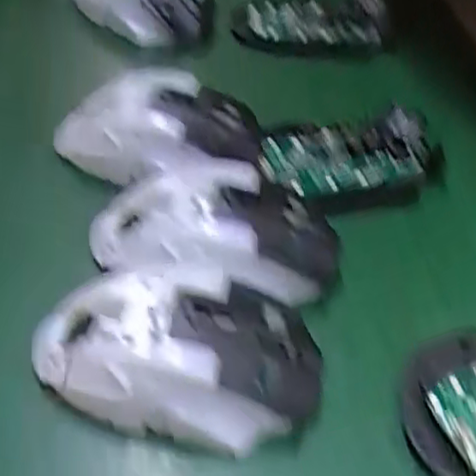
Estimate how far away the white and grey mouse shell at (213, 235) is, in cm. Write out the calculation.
Edge pixels: (93, 221), (337, 268)
Actual span ≈ 11.4 cm
Span in the image = √((337 - 93)² + (268 - 221)²) = 248 px
Focal length ≈ 680 px
Distance = focal length · actual span / span in the image = 680 · 11.4 / 248 = 31.3 cm
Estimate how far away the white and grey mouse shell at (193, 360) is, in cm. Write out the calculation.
Edge pixels: (36, 327), (321, 388)
Actual span ≈ 11.4 cm
Span in the image = √((321 - 36)² + (388 - 327)²) = 291 px
Distance = focal length · actual span / span in the image = 680 · 11.4 / 291 = 26.6 cm
